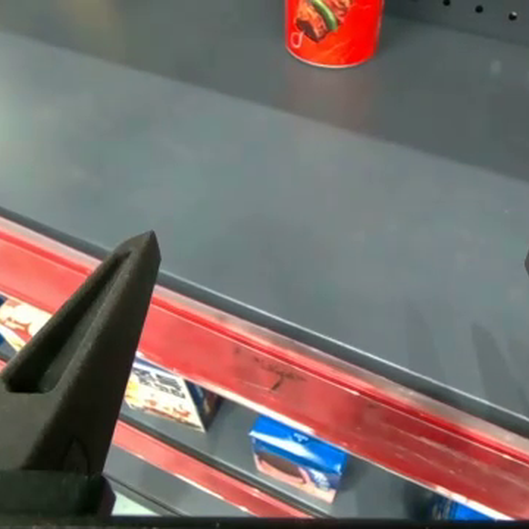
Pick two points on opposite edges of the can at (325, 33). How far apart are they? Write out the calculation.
Physical span ≈ 6.8 cm
Endpoints: (285, 33), (378, 33)
Span in pixels = 378 − 285 = 93 px
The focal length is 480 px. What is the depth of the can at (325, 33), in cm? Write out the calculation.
Depth = focal length × physical span ÷ span in pixels = 480 × 6.8 ÷ 93 = 35.1 cm
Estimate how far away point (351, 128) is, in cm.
30.1
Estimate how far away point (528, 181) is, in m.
0.28
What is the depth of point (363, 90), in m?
0.32
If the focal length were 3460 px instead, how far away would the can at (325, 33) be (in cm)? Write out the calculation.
Depth = focal length × physical span ÷ span in pixels = 3460 × 6.8 ÷ 93 = 253.0 cm
